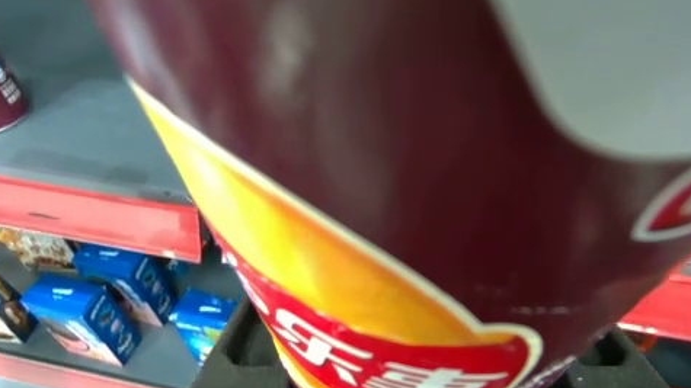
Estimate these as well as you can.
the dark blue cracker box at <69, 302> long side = 15.9 cm
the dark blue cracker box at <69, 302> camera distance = 61.1 cm
